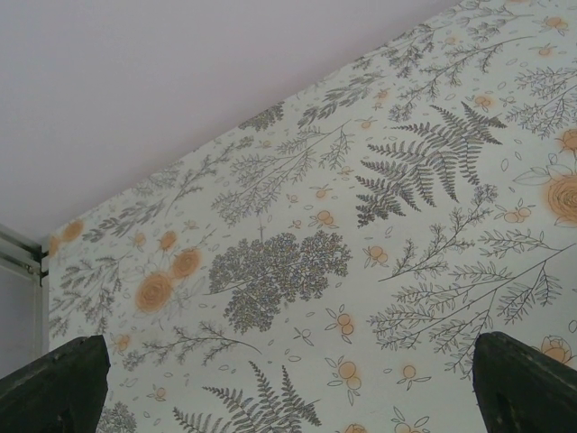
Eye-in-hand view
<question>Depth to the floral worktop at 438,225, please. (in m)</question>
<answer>0.313 m.</answer>
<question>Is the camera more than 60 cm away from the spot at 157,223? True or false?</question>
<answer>False.</answer>
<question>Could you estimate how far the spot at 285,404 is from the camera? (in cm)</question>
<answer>28.2 cm.</answer>
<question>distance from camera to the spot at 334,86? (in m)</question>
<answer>0.432 m.</answer>
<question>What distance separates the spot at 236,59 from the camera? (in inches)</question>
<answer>16.1 in.</answer>
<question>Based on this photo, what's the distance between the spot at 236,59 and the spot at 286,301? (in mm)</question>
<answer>257 mm.</answer>
